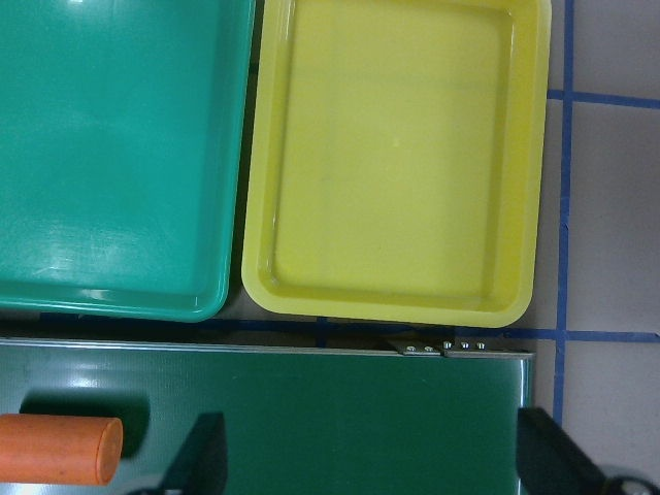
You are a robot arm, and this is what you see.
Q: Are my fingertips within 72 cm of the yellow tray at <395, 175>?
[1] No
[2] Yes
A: 2
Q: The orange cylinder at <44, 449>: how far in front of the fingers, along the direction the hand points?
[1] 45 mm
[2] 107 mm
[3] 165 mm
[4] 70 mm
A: 3
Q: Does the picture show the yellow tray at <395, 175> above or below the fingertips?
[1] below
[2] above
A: 2
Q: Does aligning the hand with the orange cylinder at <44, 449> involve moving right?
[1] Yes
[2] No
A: 2
